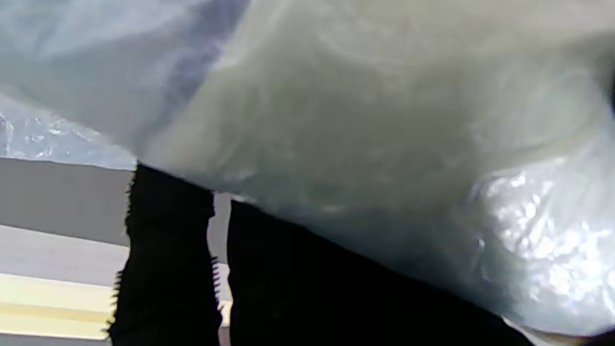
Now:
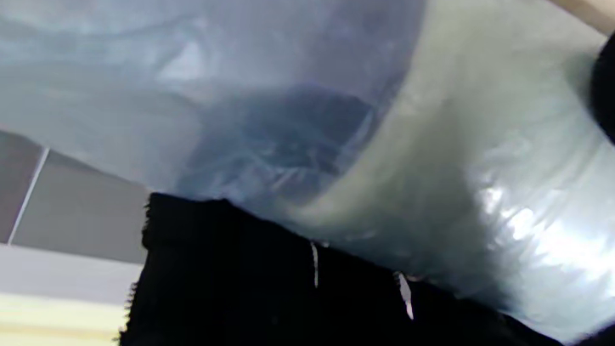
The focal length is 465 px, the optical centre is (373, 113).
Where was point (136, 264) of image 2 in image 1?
[71, 238]
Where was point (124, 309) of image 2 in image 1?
[55, 284]
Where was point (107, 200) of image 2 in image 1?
[42, 168]
